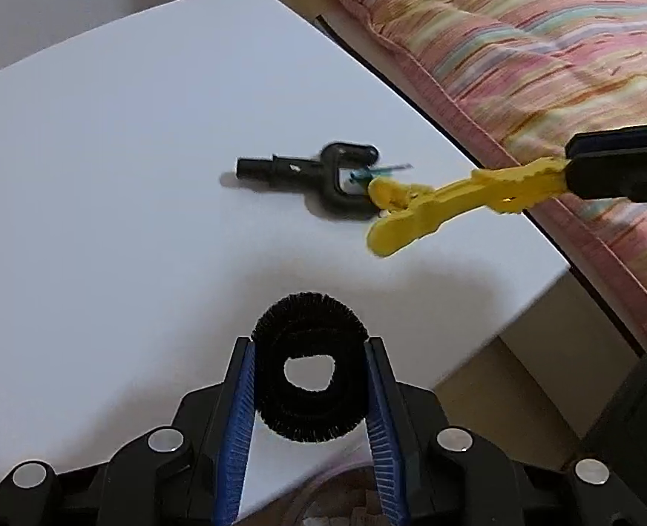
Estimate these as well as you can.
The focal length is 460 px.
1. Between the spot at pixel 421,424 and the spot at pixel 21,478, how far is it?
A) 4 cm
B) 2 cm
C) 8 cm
C
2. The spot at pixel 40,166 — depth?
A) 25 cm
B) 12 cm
A
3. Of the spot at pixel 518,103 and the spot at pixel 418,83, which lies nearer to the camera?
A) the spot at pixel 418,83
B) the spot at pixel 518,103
B
